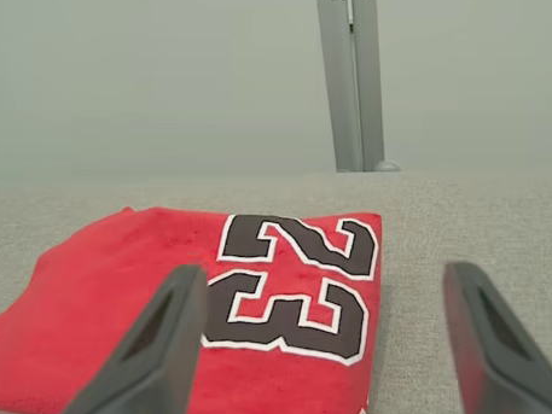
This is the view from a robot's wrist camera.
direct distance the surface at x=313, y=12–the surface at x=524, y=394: 0.741 m
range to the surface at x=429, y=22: 0.744 m
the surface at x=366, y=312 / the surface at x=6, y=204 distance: 0.399 m
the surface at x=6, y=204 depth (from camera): 0.548 m
